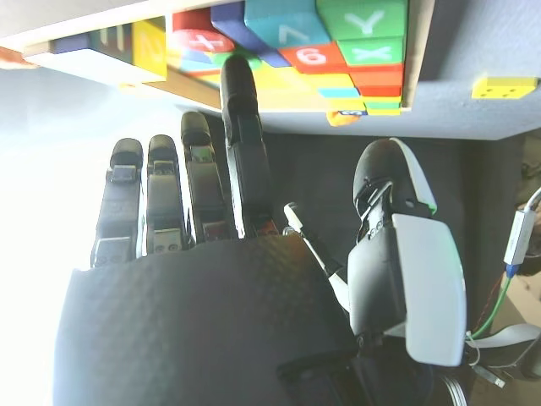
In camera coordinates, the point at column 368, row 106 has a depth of 0.244 m.
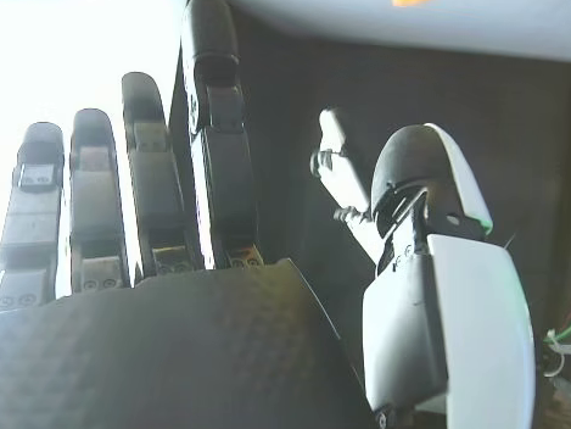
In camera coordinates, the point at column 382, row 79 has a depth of 0.894 m.
